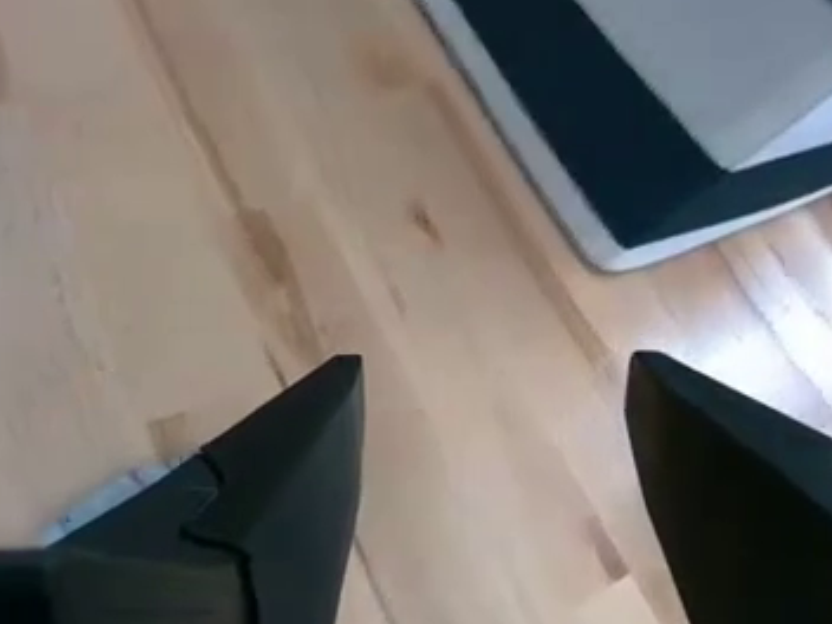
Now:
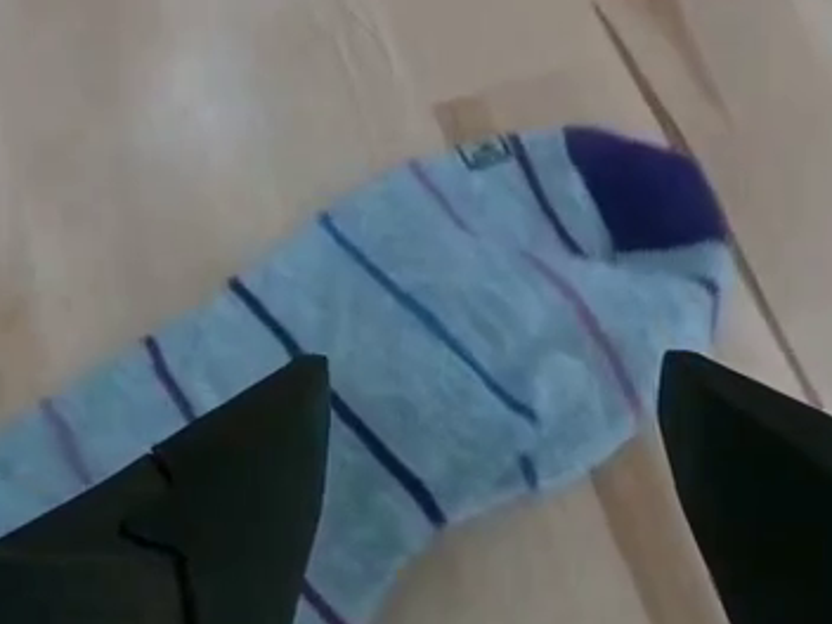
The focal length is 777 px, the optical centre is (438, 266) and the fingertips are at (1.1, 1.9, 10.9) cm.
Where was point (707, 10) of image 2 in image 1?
[336, 345]
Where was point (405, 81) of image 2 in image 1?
[126, 404]
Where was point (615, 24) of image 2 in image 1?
[275, 356]
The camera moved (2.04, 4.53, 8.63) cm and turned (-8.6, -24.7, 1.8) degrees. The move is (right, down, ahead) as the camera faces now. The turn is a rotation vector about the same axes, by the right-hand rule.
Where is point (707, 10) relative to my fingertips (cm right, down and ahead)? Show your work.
Match in image 1: (336, 345)
Lens distortion: small
Without the rotation = (336, 345) rotated by (8.6, 24.7, -1.8) degrees = (680, 225)
Parallax in y = 225 - 10 = 215 px
Pixels from centre = 225 - 266 = -41 px
Depth = (focal length * move down - pixels from centre * move ahead) / parallax = (777 * 4.53 - (-41) * 8.63) / 215 = (3519.81 - (-353.83)) / 215 = 3873.64 / 215 = 18.0 cm
Right of the camera = (x - centre x) * depth / focal length = (707 - 438) * 18.0 / 777 = 6.2 cm
Down from the camera = (y - centre y) * depth / focal length = (10 - 266) * 18.0 / 777 = -5.9 cm
From the fingertips = (right, down, depth) - fingertips = (6.2, -5.9, 18.0) - (1.1, 1.9, 10.9) = (5.1, -7.8, 7.1) cm
Between the fingers? no
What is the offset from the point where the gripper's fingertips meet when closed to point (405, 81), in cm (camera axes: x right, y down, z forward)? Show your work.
Match in image 1: (126, 404)
Lens distortion: small
Without the rotation = (126, 404) rotated by (8.6, 24.7, -1.8) degrees = (481, 283)
Parallax in y = 283 - 81 = 202 px
Pixels from centre = 283 - 266 = 17 px
Depth = (focal length * move down - pixels from centre * move ahead) / parallax = (777 * 4.53 - 17 * 8.63) / 202 = (3519.81 - 146.71) / 202 = 3373.1 / 202 = 16.7 cm
Right of the camera = (x - centre x) * depth / focal length = (405 - 438) * 16.7 / 777 = -0.7 cm
Down from the camera = (y - centre y) * depth / focal length = (81 - 266) * 16.7 / 777 = -4.0 cm
From the fingertips = (right, down, depth) - fingertips = (-0.7, -4.0, 16.7) - (1.1, 1.9, 10.9) = (-1.8, -5.9, 5.8) cm
Between the fingers? no
